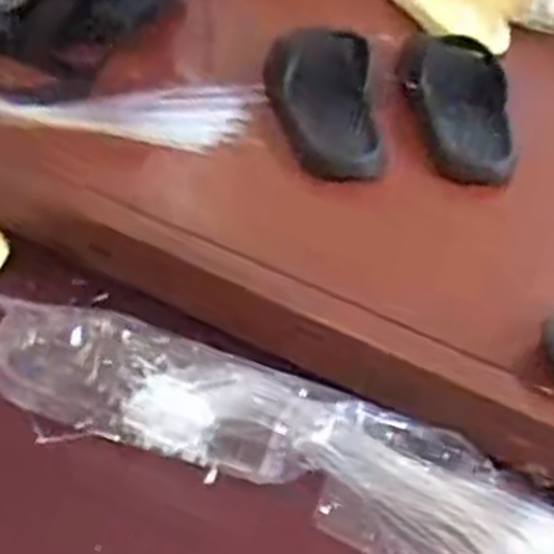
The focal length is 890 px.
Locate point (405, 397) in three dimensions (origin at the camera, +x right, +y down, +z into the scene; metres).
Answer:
(0.106, 0.099, 0.721)

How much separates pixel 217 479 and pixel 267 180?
1.105 ft

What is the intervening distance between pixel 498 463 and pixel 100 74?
1.933 feet

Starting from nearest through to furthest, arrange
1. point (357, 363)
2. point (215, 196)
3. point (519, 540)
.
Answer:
1. point (519, 540)
2. point (357, 363)
3. point (215, 196)

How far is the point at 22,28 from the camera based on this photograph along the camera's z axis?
96.0cm

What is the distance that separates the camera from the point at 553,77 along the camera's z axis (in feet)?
3.382

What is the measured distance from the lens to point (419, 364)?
2.286 ft

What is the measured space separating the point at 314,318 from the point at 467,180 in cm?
28.9

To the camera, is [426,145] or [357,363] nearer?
[357,363]

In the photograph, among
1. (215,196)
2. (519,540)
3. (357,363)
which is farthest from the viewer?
(215,196)

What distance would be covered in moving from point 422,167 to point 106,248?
1.099ft

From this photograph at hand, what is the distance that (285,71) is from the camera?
3.086ft

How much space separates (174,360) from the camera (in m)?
0.710

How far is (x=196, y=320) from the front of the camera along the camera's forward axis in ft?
2.635

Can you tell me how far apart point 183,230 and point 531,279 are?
0.354 meters

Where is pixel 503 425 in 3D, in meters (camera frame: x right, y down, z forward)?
(0.177, 0.116, 0.685)

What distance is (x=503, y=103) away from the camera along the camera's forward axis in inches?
39.05

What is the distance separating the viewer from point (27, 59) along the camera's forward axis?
3.157ft

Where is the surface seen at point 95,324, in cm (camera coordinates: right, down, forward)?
(-14.4, 3.9, 70.4)

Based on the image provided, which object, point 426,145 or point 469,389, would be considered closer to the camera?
point 469,389

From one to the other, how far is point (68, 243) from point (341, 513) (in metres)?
0.350

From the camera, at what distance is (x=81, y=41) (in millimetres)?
973
